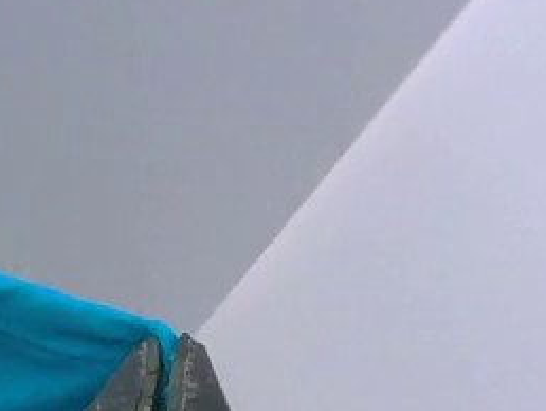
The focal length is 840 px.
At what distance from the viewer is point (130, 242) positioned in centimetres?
80.6

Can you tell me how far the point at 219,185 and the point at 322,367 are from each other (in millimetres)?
214

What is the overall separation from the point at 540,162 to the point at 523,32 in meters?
0.117

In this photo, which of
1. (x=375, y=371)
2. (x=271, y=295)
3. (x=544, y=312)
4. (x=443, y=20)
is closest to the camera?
(x=544, y=312)

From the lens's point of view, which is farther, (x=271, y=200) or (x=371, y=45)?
(x=271, y=200)

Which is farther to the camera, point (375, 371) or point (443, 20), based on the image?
point (443, 20)

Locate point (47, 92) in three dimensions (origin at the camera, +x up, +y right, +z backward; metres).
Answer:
(0.096, -0.192, -0.700)

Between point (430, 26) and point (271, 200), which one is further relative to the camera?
point (271, 200)

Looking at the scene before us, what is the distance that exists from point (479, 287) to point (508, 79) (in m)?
0.154

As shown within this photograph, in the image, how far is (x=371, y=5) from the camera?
672 mm

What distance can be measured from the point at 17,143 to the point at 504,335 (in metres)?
0.452

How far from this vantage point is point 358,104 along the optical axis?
2.386ft

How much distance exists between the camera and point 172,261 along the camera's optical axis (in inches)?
32.49

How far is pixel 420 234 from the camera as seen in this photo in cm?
60.1

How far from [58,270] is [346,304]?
32.3 centimetres

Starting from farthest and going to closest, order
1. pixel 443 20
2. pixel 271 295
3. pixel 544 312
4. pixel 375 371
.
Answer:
pixel 271 295 > pixel 443 20 > pixel 375 371 > pixel 544 312

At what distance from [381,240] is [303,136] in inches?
5.67

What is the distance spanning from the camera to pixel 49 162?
0.743 m

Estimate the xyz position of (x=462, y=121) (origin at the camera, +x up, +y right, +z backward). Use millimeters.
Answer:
(59, 134, -616)

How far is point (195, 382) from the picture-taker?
0.386 ft

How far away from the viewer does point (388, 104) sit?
2.385 ft

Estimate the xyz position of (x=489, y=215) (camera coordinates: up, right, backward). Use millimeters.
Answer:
(-7, 137, -544)

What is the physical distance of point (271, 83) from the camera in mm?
710
